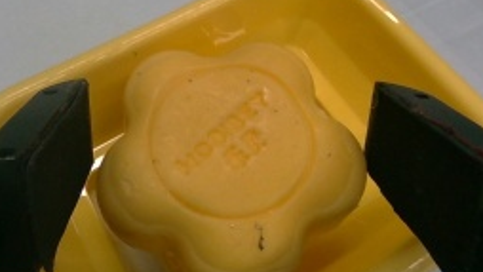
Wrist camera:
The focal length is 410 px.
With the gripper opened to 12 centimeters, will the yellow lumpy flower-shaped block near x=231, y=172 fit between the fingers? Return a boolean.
true
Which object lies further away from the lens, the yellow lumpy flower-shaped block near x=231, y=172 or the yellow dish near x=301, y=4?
The yellow dish is further.
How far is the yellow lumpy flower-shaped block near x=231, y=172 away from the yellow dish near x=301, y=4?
Looks like 7.3 centimeters.
